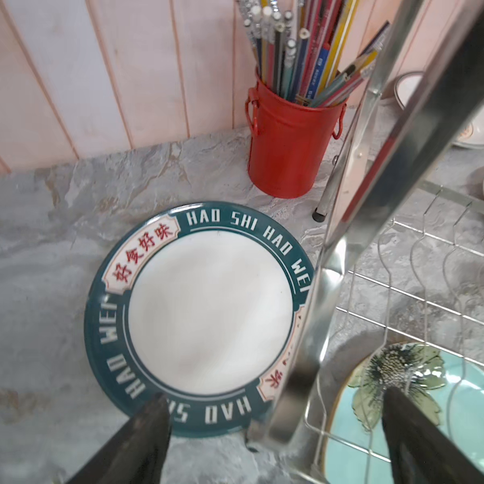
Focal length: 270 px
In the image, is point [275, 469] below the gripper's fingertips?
yes

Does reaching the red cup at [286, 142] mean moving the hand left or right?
right

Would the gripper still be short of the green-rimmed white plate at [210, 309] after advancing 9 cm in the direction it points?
yes

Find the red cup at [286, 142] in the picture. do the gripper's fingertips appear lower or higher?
lower

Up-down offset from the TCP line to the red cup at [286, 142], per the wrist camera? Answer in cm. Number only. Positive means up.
5.5

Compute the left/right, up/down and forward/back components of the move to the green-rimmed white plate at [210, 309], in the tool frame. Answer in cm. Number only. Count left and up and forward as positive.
6.0, -7.7, 14.8

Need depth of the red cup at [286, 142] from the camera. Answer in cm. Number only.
27.9

